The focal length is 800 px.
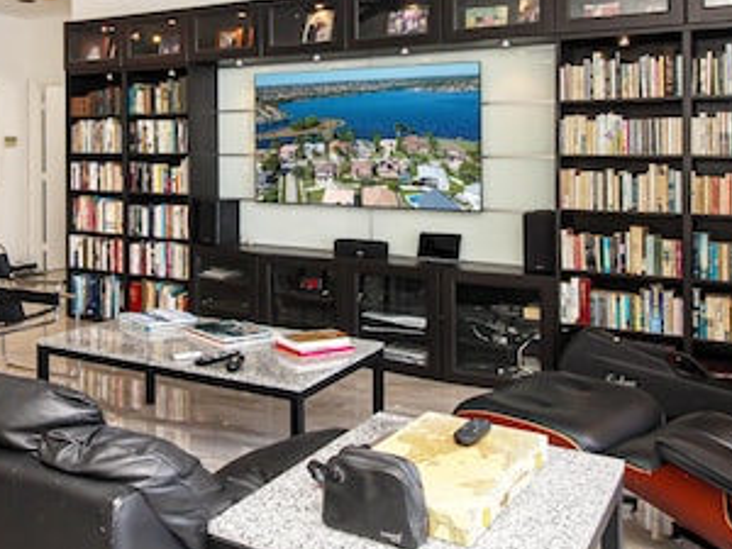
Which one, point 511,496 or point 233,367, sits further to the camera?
point 233,367

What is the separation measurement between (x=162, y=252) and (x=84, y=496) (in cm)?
461

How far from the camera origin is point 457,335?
485 cm

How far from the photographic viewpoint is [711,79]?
169 inches

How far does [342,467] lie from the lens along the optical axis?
1358mm

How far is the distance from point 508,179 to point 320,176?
1230 millimetres

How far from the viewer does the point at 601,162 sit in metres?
4.77

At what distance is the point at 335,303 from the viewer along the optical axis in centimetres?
513

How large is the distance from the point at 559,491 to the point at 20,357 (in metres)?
4.23

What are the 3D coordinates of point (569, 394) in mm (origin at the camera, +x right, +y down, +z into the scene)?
(734, 430, 3200)

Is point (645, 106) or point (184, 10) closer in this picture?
point (645, 106)

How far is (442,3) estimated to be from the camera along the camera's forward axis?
15.4 ft

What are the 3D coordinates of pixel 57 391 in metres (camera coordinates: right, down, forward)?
(-0.59, 0.22, 1.49)

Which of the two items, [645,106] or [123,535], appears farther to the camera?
[645,106]

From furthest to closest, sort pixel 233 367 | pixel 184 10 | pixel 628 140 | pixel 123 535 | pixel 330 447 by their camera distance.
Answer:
1. pixel 184 10
2. pixel 628 140
3. pixel 233 367
4. pixel 330 447
5. pixel 123 535

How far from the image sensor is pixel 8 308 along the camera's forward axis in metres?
4.46

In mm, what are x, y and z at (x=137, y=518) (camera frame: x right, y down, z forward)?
(-378, 398, 1316)

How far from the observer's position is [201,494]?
4.74ft

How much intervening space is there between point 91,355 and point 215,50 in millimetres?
2719

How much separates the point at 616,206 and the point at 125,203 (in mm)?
3386

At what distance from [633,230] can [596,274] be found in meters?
0.32

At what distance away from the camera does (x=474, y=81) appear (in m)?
4.88

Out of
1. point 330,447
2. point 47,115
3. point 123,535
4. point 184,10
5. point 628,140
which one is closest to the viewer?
point 123,535
